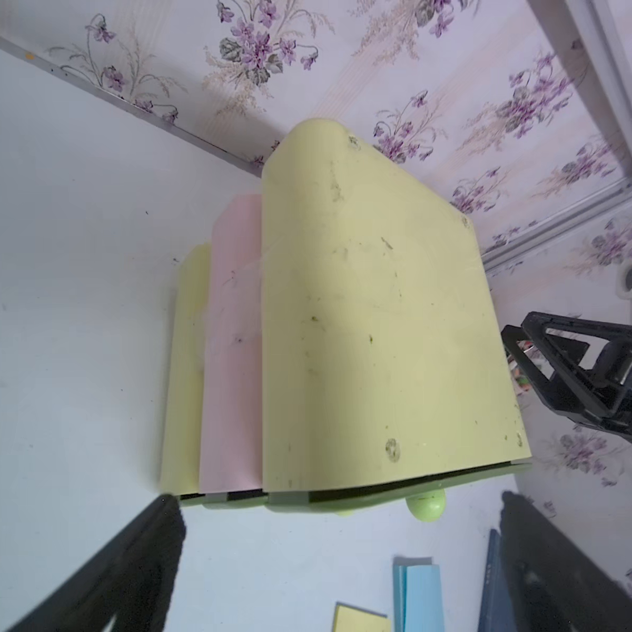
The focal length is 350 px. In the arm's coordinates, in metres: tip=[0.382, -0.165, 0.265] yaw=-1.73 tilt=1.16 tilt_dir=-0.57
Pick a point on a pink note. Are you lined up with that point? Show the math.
Pink note: pixel (230, 406)
Spot straight below the gripper: (112, 527)
Offset right in the picture ≈ 0.015 m
Offset up in the picture ≈ 0.056 m
Picture right, in the arm's axes = (cos(yaw), sin(yaw)) = (cos(-1.73), sin(-1.73)) = (-0.159, -0.987)
Picture up, in the arm's axes = (-sin(yaw), cos(yaw)) = (0.987, -0.159)
Move = offset right × picture right + offset up × picture up = 0.015 × (-0.159, -0.987) + 0.056 × (0.987, -0.159) = (0.053, -0.024) m
Target = tip + move = (0.382, -0.165) + (0.053, -0.024) = (0.435, -0.189) m
Length of the move = √(0.053² + (-0.024)²) = 0.058 m
Lined up (within 0.02 m)? 0.058 ≥ 0.02, so no
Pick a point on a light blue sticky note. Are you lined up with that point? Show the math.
Light blue sticky note: pixel (424, 598)
Spot straight below the gripper: (112, 527)
Offset right in the picture ≈ 0.348 m
Offset up in the picture ≈ -0.066 m
Picture right, in the arm's axes = (cos(yaw), sin(yaw)) = (cos(-1.73), sin(-1.73)) = (-0.159, -0.987)
Picture up, in the arm's axes = (-sin(yaw), cos(yaw)) = (0.987, -0.159)
Move = offset right × picture right + offset up × picture up = 0.348 × (-0.159, -0.987) + (-0.066) × (0.987, -0.159) = (-0.120, -0.333) m
Target = tip + move = (0.382, -0.165) + (-0.120, -0.333) = (0.262, -0.498) m
Length of the move = √((-0.120)² + (-0.333)²) = 0.354 m
Lined up (within 0.02 m)? 0.354 ≥ 0.02, so no
